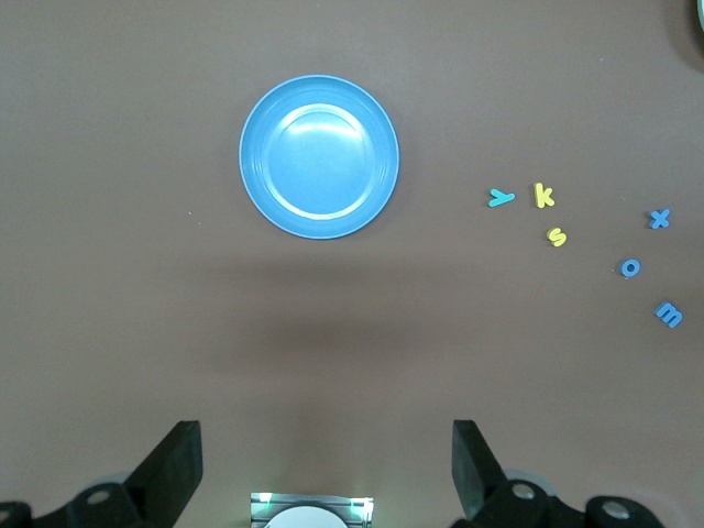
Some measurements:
Pixel [131, 347] is how far from the camera? approx. 60.9 cm
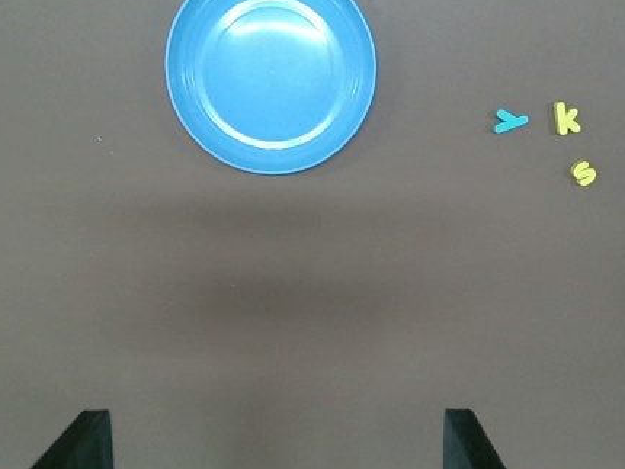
Pixel [346, 366] is how far from the camera? approx. 63.8 cm
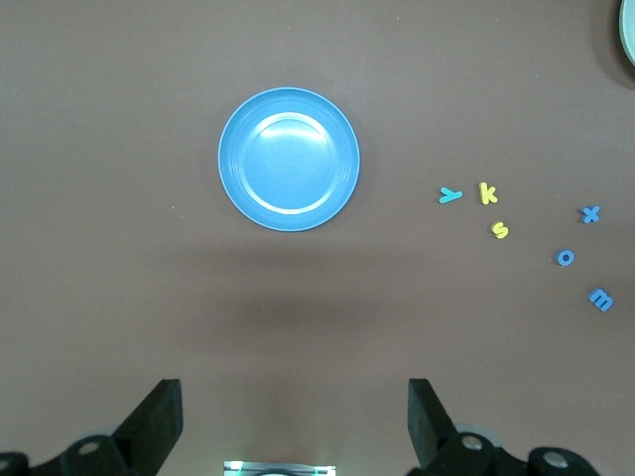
Pixel [552, 33] is how far from the camera? approx. 53.2 cm
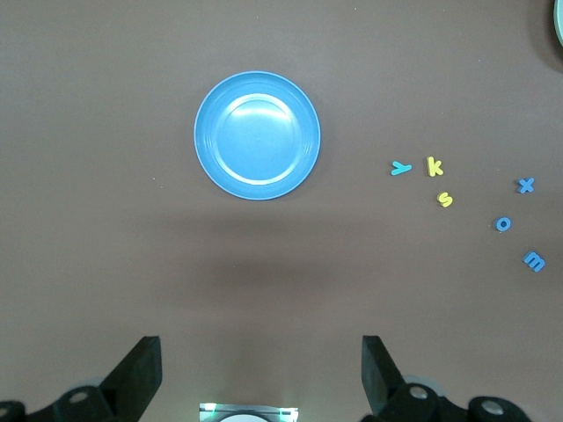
Pixel [312, 29] is how far from the camera? approx. 52.3 cm
